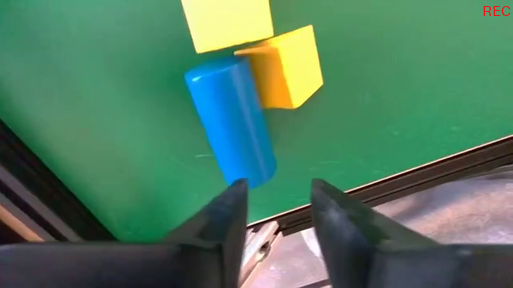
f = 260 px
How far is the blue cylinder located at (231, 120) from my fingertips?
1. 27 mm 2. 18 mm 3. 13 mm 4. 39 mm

4

